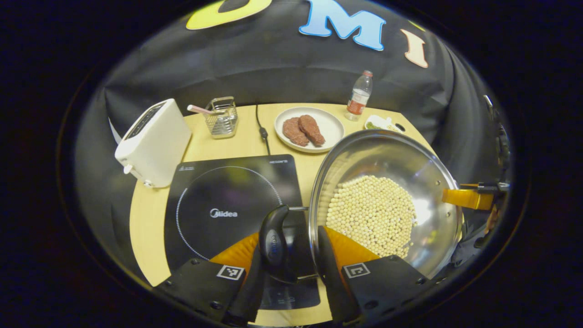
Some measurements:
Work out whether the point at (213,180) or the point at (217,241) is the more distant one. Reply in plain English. Looking at the point at (213,180) and the point at (217,241), the one further back is the point at (213,180).
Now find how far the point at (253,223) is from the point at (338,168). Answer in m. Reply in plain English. Measured in 3D, the distance from the point at (338,168) to the point at (253,223) is 0.165 m.
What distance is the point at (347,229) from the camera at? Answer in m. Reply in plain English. The image puts the point at (347,229) at a depth of 0.173 m.
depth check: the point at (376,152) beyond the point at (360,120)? No.
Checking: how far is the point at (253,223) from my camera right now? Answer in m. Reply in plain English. Along the camera's viewing axis, the point at (253,223) is 0.217 m out.
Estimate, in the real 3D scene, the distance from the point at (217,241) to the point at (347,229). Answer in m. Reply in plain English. From the point at (217,241) to the point at (347,229) it is 0.205 m.
